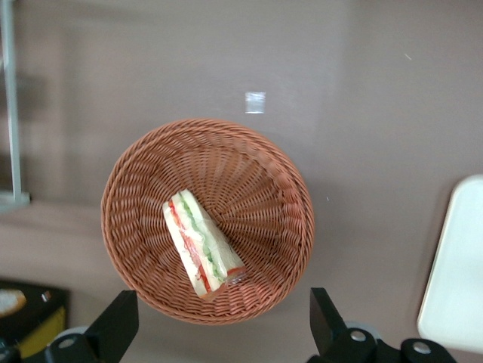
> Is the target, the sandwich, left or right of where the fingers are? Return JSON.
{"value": "left"}
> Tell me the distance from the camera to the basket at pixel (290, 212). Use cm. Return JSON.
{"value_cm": 41.6}
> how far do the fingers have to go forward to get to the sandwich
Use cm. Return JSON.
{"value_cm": 19.5}
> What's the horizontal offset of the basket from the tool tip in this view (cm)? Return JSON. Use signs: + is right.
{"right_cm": 8.1}
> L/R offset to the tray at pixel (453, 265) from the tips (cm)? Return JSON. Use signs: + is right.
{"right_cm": 33.2}
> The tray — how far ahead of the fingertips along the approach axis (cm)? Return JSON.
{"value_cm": 26.2}
